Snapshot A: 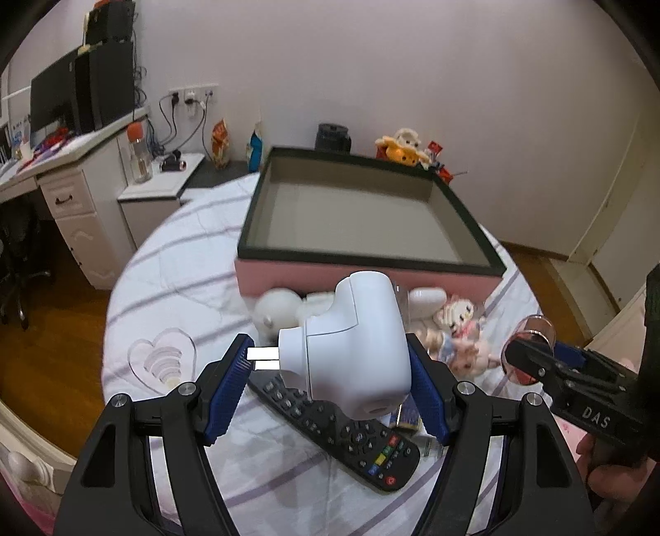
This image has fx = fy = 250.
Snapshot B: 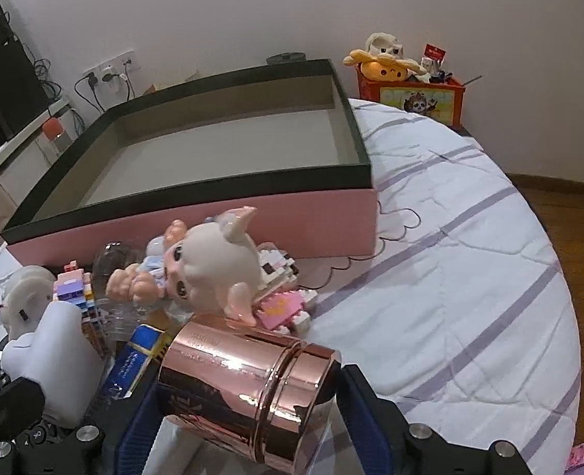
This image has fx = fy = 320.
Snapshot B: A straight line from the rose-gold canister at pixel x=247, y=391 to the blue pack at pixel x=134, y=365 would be 8.6 centimetres long.
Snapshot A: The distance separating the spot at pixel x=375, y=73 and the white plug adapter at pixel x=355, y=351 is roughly 118.0 centimetres.
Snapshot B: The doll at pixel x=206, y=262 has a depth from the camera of 11.6 centimetres.
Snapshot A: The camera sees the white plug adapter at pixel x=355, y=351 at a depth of 8.9 centimetres.
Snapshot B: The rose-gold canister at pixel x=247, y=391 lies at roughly 8.2 centimetres from the camera.
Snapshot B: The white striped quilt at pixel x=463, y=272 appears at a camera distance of 16.2 centimetres.
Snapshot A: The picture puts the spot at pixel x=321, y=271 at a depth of 21.0 centimetres.
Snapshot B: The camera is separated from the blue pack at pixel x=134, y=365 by 13.4 centimetres.
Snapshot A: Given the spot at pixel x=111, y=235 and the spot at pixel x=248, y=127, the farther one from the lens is the spot at pixel x=248, y=127.
